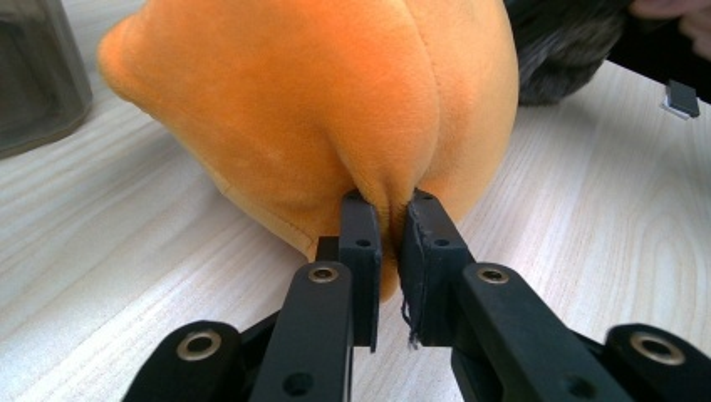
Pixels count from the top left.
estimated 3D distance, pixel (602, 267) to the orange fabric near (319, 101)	159 mm.
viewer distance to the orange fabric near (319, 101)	90 mm.
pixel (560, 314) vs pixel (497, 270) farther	Pixel (560, 314).
